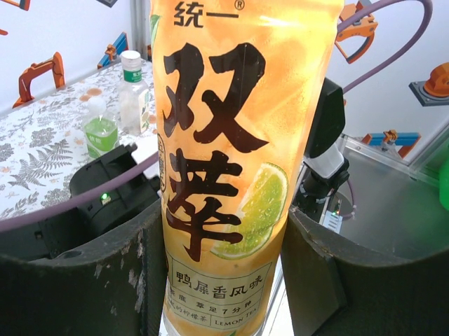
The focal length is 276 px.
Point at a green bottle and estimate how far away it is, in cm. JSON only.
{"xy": [102, 135], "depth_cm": 55.3}
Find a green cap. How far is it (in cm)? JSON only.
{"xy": [131, 62], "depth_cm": 57.9}
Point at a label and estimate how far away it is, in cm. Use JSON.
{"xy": [225, 140], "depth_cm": 8.1}
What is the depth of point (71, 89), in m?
0.791
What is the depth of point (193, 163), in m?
0.087
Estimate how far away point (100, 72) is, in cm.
88.1
